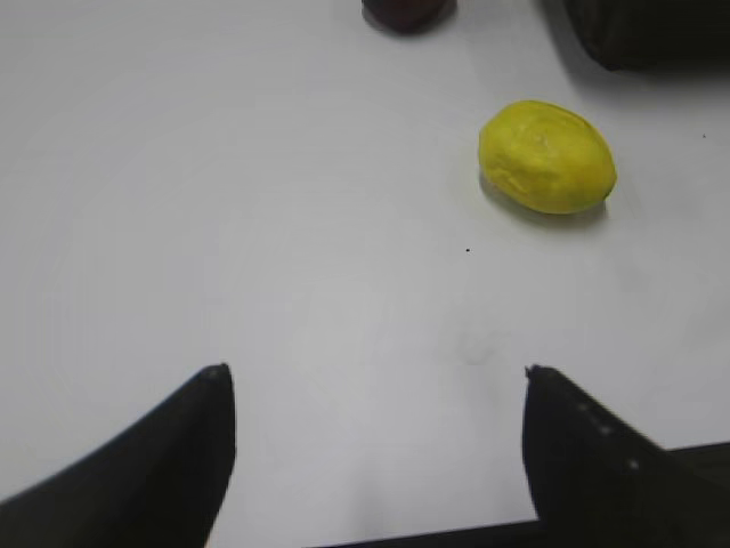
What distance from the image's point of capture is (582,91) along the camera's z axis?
40.3 cm

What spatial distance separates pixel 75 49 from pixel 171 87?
8.7cm

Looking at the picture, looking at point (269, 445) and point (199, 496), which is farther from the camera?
point (269, 445)

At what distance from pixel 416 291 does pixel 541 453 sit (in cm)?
23.6

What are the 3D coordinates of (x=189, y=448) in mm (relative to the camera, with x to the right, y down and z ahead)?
(-30, 32, 95)

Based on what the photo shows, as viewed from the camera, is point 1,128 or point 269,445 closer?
point 269,445

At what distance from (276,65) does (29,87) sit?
0.598 ft

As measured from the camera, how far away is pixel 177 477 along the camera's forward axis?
0.09m

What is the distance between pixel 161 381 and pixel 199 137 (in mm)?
171

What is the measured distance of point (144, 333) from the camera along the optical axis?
33.6 cm

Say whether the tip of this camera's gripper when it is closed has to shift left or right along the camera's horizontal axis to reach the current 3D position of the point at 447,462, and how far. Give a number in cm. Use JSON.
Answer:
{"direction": "right", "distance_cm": 4.0}

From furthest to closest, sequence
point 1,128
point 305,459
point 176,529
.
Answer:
1. point 1,128
2. point 305,459
3. point 176,529

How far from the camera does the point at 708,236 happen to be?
0.35 meters

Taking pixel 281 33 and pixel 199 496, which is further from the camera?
pixel 281 33

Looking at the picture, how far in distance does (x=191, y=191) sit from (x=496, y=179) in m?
0.20

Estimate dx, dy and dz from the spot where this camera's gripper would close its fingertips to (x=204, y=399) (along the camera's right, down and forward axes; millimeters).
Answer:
(-32, -7, -19)

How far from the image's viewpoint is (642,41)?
378mm

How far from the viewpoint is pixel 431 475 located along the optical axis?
0.30 metres

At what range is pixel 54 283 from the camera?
0.35 m

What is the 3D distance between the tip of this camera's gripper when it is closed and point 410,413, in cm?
20.2

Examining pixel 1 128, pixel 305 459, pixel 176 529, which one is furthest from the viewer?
pixel 1 128

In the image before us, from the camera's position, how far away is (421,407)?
0.32 meters

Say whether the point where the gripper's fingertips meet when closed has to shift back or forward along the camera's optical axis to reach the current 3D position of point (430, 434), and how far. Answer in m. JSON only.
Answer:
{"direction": "forward", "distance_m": 0.189}

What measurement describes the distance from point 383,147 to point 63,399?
25.0 centimetres

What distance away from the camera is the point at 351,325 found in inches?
13.18

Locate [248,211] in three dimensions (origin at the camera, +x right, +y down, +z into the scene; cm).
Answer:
(-7.9, -3.1, 36.9)

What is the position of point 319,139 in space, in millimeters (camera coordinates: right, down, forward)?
(-34, -83, 391)
